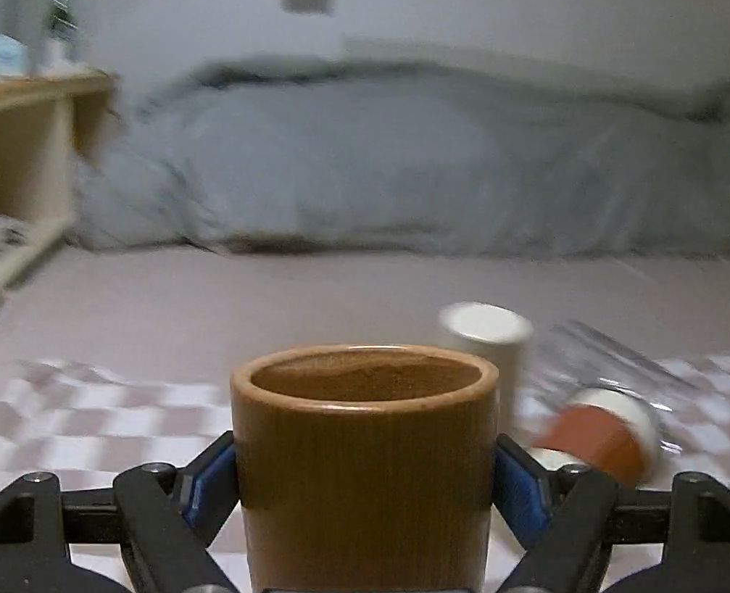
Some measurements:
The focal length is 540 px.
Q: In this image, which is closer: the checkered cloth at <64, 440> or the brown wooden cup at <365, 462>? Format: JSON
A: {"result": "brown wooden cup"}
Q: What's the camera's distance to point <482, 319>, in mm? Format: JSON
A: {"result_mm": 344}
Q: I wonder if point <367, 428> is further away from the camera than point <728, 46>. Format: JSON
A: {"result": false}
